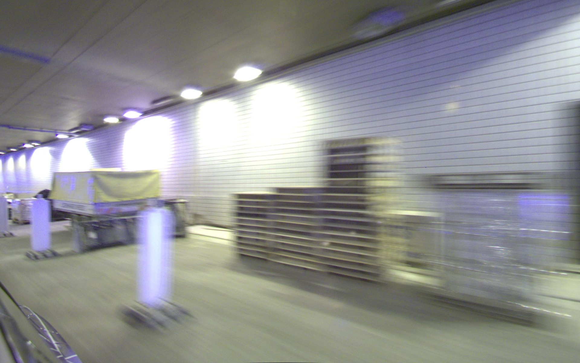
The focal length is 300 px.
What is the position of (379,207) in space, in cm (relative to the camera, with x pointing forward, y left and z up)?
(472, -147, -42)

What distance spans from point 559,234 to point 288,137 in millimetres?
5803

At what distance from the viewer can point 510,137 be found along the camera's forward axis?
489 cm

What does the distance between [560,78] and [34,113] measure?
16.4 meters

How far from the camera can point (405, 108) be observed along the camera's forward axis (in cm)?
599

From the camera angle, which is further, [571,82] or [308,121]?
[308,121]

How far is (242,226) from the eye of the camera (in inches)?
347

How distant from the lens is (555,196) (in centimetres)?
294

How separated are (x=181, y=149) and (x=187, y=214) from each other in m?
3.65

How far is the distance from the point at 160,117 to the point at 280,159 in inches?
257

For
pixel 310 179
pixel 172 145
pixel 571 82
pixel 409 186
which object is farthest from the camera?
pixel 172 145

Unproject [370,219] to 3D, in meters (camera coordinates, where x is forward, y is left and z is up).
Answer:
(4.28, -1.21, -0.54)

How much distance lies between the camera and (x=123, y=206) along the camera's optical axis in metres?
8.84

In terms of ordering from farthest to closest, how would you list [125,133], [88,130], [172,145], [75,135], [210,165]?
[75,135] > [88,130] > [125,133] > [172,145] > [210,165]

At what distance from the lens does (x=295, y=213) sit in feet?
17.7

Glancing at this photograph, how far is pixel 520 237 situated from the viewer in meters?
3.22

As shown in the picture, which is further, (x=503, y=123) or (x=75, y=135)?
(x=75, y=135)

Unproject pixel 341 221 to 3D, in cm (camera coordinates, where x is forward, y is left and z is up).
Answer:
(496, -93, -65)

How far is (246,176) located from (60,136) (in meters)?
14.4

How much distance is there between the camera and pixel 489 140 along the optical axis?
16.6ft

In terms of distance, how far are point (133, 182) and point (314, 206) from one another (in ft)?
20.3

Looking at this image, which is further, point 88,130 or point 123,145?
point 88,130

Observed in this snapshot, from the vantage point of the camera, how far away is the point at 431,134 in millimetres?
5652
